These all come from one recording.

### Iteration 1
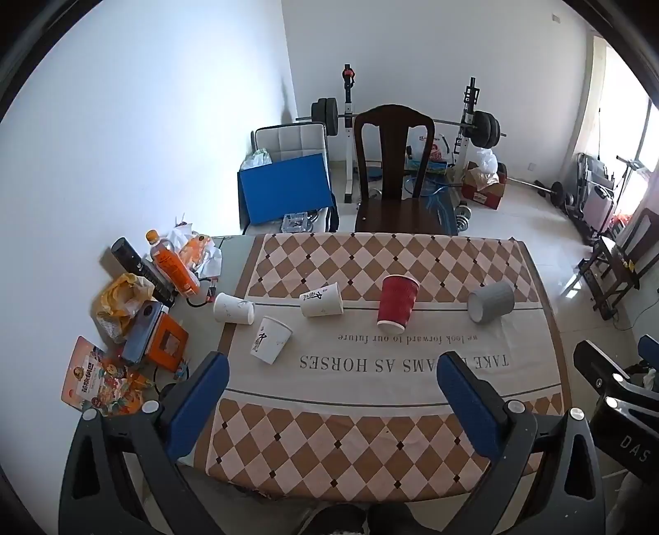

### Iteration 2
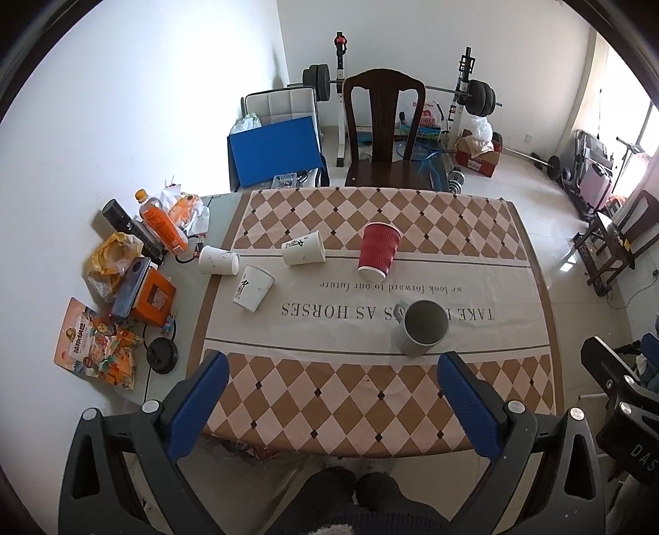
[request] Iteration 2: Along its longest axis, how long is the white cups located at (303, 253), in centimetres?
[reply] 9.6 centimeters
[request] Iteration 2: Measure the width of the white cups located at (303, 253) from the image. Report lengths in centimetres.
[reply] 6.2 centimeters
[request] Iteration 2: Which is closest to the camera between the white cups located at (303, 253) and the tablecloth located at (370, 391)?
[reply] the tablecloth
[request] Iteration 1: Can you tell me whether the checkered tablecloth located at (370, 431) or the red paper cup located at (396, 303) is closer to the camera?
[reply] the checkered tablecloth
